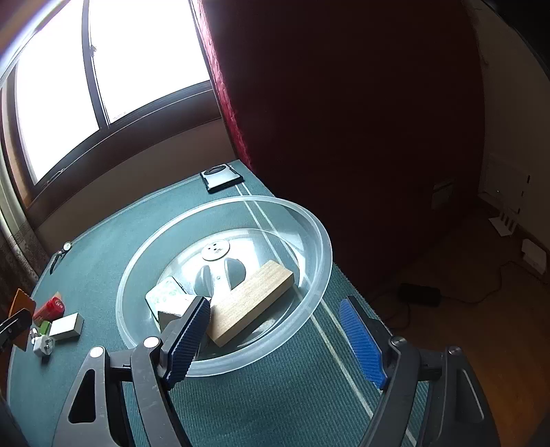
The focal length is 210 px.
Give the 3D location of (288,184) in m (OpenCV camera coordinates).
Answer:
(0.031, -0.146, 0.519)

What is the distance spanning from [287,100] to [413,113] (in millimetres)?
488

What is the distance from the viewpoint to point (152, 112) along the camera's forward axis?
0.514 m

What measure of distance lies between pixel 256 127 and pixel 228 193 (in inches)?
7.13

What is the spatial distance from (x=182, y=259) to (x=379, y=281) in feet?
2.962

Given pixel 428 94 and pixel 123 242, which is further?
pixel 428 94

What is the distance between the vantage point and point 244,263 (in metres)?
0.226

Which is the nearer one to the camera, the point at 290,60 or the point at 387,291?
the point at 290,60

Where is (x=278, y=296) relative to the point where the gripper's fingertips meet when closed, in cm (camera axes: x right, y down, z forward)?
(0.0, 1.0, 5.0)

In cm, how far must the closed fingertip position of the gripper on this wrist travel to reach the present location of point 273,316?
4.9

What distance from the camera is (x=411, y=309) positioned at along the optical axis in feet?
2.520

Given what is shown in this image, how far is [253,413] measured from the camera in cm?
11.0

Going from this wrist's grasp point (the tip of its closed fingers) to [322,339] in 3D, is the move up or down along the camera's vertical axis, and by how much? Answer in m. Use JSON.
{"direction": "down", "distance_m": 0.038}

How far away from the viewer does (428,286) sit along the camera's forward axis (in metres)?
0.818

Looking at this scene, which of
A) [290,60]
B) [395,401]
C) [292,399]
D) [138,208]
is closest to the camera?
[395,401]

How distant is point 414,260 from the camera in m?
0.956

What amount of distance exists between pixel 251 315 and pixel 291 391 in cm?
6.9

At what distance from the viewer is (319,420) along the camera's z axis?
10.0cm

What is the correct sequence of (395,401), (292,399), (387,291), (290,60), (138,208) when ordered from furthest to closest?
(387,291) > (138,208) > (290,60) > (292,399) > (395,401)

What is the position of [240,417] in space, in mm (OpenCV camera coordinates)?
(-25, 122, 109)

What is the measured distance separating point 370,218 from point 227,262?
0.595 m

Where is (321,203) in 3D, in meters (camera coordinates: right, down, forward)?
(0.126, -0.108, 0.581)

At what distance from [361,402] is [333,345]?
0.051 metres

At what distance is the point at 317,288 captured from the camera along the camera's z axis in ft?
0.480

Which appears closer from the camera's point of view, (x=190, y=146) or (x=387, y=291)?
(x=190, y=146)

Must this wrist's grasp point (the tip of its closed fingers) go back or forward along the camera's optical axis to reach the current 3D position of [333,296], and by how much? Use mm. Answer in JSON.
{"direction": "forward", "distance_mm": 47}

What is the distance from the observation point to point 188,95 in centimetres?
57.1
